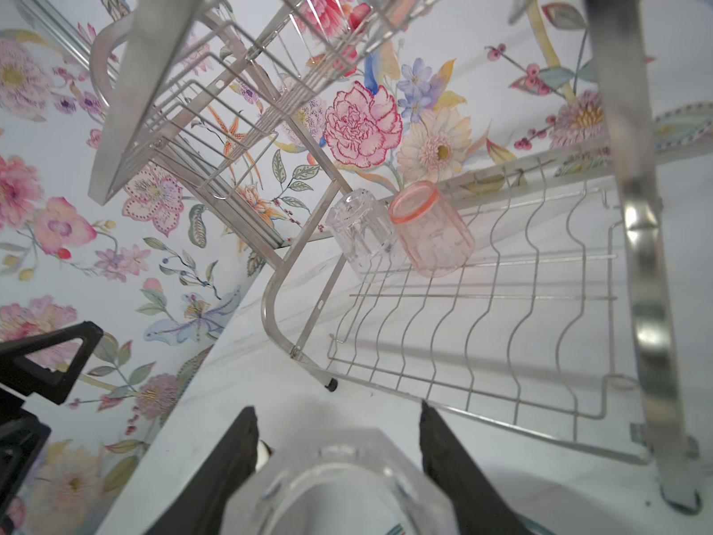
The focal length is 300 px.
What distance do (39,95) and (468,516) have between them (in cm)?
87.2

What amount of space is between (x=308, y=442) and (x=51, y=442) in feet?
2.501

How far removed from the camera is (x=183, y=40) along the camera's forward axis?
80 mm

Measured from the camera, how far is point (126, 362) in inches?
24.43

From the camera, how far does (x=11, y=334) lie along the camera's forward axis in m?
0.499

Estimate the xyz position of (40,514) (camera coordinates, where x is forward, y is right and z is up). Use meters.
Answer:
(0.521, -0.572, -0.418)

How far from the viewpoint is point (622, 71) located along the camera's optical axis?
0.337ft

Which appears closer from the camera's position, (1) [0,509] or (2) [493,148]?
(1) [0,509]

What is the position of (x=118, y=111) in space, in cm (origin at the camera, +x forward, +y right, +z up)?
(11.3, -9.7, 6.0)

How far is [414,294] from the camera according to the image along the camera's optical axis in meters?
0.411

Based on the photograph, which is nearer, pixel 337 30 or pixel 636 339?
pixel 636 339

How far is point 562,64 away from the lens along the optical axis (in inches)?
13.42

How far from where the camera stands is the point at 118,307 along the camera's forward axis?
61.3 centimetres

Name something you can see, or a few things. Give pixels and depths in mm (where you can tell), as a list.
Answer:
- steel dish rack (642,232): 141 mm
- clear glass (359,237)
- pink glass (431,232)

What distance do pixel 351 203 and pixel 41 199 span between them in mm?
620

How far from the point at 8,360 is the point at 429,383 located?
0.370 metres

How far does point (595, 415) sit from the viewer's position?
240 mm

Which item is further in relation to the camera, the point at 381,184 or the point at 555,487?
the point at 381,184
